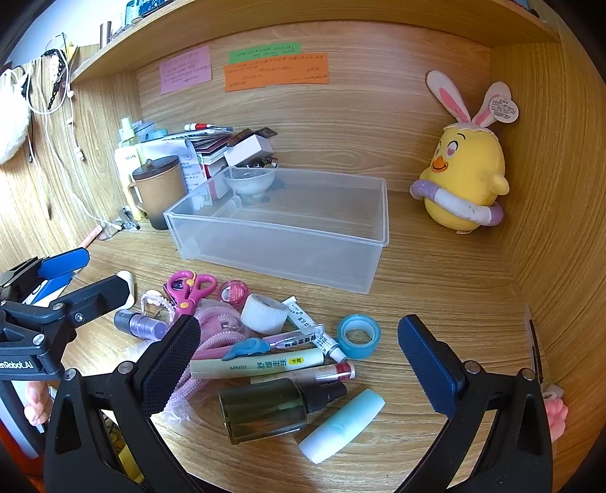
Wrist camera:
Which one is less deep in the scene, the dark green spray bottle @ 277,408 or the spot at 478,145?
The dark green spray bottle @ 277,408.

How far is the spot at 266,312 to the spot at 261,157? No need to be exact. Spell it out.
Three hundred thirty-three millimetres.

Tell me the distance between the camera and the blue tape roll @ 358,336. No need to be exact. Spell it out.
Two hundred five millimetres.

Along the camera's optical axis, how much farther is the spot at 400,208 than the spot at 266,312? No need to be exact. Spell it out.
One hundred ninety-seven millimetres.

Report the depth value at the spot at 127,271. No need to be exact. Spell it out.
Two hundred eighty-five millimetres.

How far into the scene is the spot at 121,115, counting from the camera? No need to be exact. Spell it out.
Three hundred sixty-five millimetres.

How much is the distance from the spot at 400,208 to the blue tape roll @ 358,336? No need to be exact. Spell it out.
Two hundred seventy-one millimetres.

